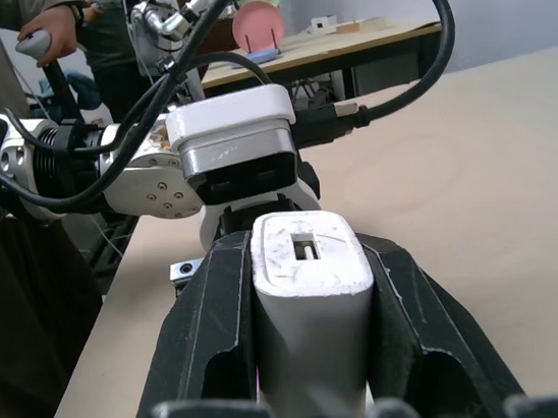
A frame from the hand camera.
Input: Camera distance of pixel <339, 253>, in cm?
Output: Around 7.7cm.
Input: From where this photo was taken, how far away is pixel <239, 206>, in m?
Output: 0.187m, roughly.
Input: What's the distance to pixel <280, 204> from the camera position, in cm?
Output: Around 19.1cm.
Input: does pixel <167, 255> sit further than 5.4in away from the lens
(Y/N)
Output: Y
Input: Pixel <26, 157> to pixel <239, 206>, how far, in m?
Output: My estimate is 0.148m.
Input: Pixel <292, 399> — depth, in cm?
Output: Pixel <292, 399> sits about 7.7cm away.
